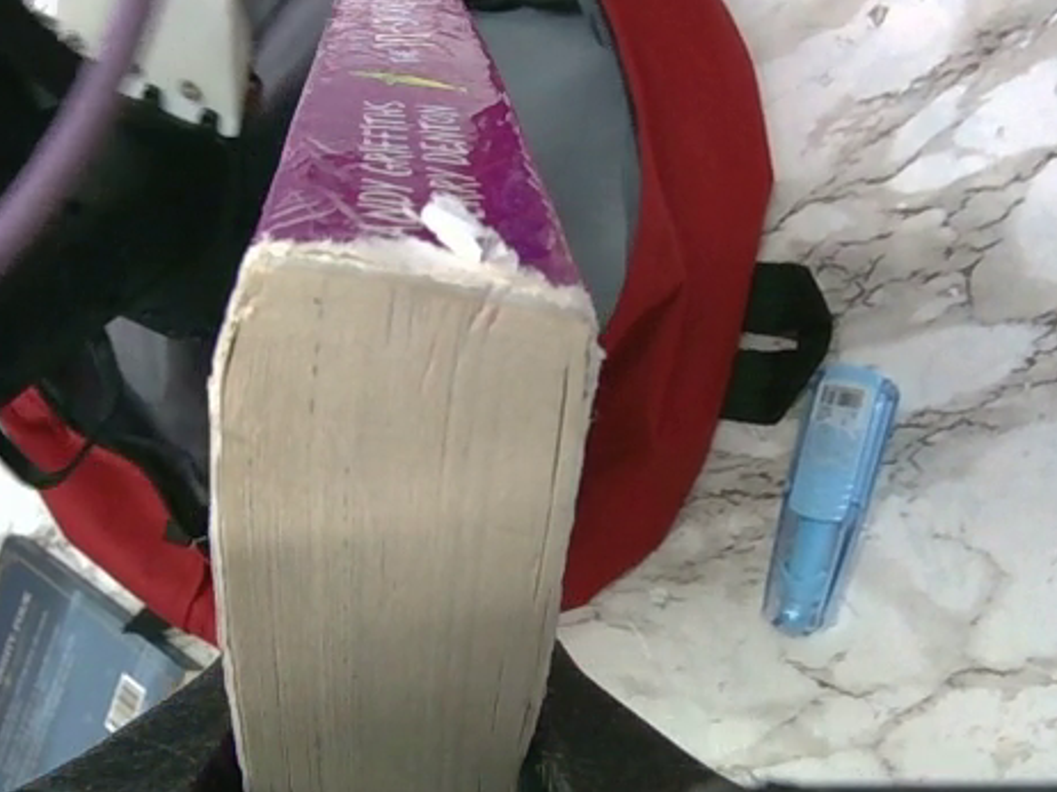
* **the blue tube_width:** 24 millimeters
* **depth reading for the bag:** 320 millimeters
* **depth at the book:** 67 millimeters
* **the blue tube longest dimension:** 86 millimeters
